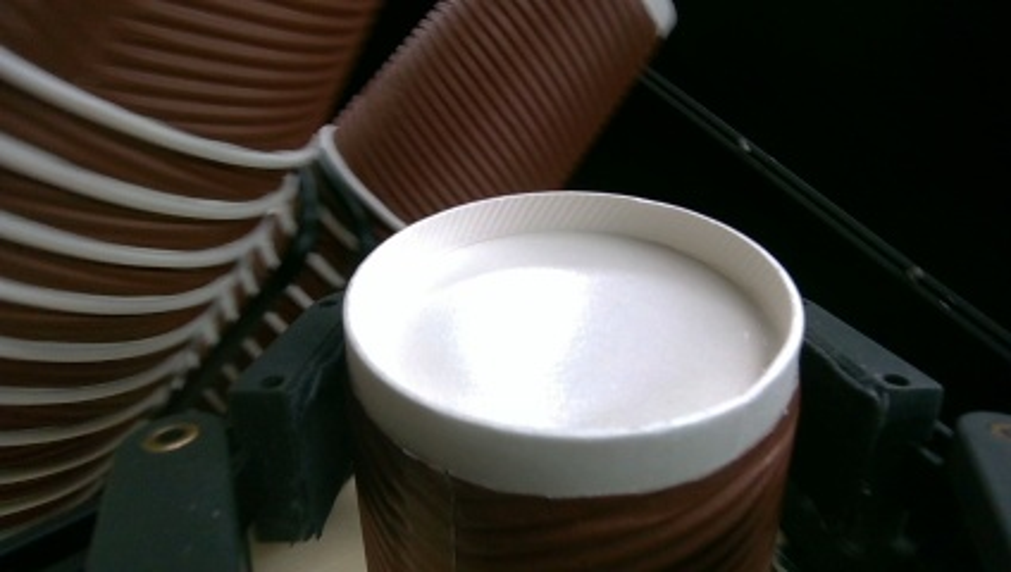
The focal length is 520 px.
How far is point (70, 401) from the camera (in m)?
0.120
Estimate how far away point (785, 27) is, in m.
1.061
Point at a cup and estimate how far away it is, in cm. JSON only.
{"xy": [573, 322], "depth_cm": 8.1}
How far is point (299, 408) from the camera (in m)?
0.068
